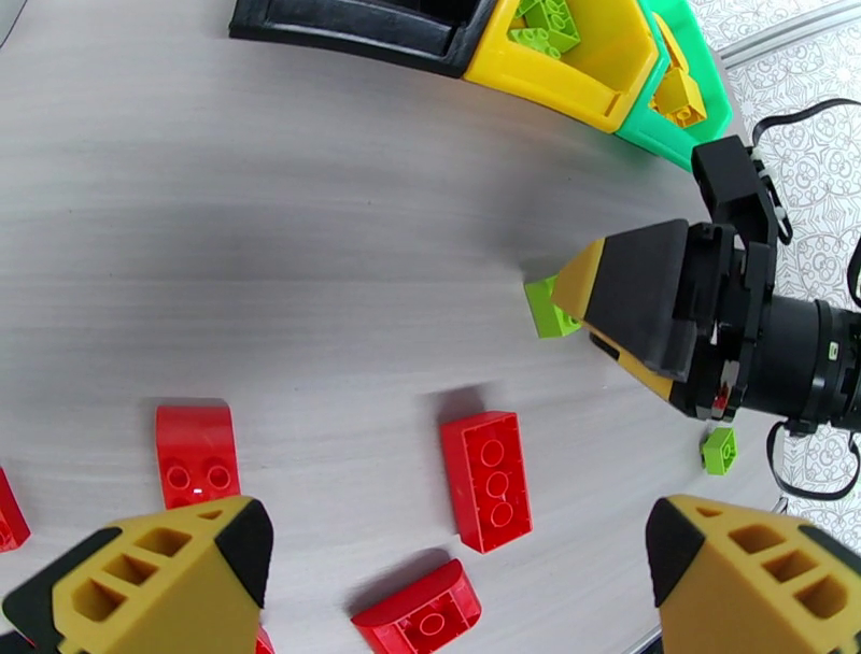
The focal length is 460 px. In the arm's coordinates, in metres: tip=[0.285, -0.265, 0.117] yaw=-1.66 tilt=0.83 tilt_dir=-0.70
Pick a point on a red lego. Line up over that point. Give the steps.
Red lego: pixel (482, 453)
Going straight down, the gripper lands at: (313, 469)
Gap right in the picture ≈ 0.078 m
Gap up in the picture ≈ 0.006 m
Picture right, in the arm's axes = (cos(yaw), sin(yaw)) = (cos(-1.66), sin(-1.66)) = (-0.089, -0.996)
Picture up, in the arm's axes = (-sin(yaw), cos(yaw)) = (0.996, -0.089)
Move = gap right * picture right + gap up * picture up = 0.078 * (-0.089, -0.996) + 0.006 * (0.996, -0.089) = (-0.001, -0.078) m
New position = tip + move = (0.285, -0.265) + (-0.001, -0.078) = (0.284, -0.343) m
Length of the move = sqrt((-0.001)^2 + (-0.078)^2) = 0.078 m
Lined up before moving (within 0.02 m)? 0.078 >= 0.02, so no
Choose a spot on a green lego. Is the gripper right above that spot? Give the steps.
Green lego: pixel (719, 451)
Going straight down, the gripper lands at: (313, 469)
Gap right in the picture ≈ 0.333 m
Gap up in the picture ≈ -0.025 m (measured in the arm's xy plane; from this camera angle, the point appears above the landing spot)
Picture right, in the arm's axes = (cos(yaw), sin(yaw)) = (cos(-1.66), sin(-1.66)) = (-0.089, -0.996)
Picture up, in the arm's axes = (-sin(yaw), cos(yaw)) = (0.996, -0.089)
Move = gap right * picture right + gap up * picture up = 0.333 * (-0.089, -0.996) + (-0.025) * (0.996, -0.089) = (-0.055, -0.329) m
New position = tip + move = (0.285, -0.265) + (-0.055, -0.329) = (0.230, -0.594) m
Length of the move = sqrt((-0.055)^2 + (-0.329)^2) = 0.334 m
Lined up (within 0.02 m)? 0.334 >= 0.02, so no
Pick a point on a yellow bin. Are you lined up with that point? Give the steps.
Yellow bin: pixel (593, 85)
Going straight down, the gripper lands at: (313, 469)
Gap right in the picture ≈ 0.134 m
Gap up in the picture ≈ 0.212 m
Picture right, in the arm's axes = (cos(yaw), sin(yaw)) = (cos(-1.66), sin(-1.66)) = (-0.089, -0.996)
Picture up, in the arm's axes = (-sin(yaw), cos(yaw)) = (0.996, -0.089)
Move = gap right * picture right + gap up * picture up = 0.134 * (-0.089, -0.996) + 0.212 * (0.996, -0.089) = (0.199, -0.152) m
New position = tip + move = (0.285, -0.265) + (0.199, -0.152) = (0.484, -0.417) m
Length of the move = sqrt(0.199^2 + (-0.152)^2) = 0.250 m
Lined up (within 0.02 m)? 0.250 >= 0.02, so no
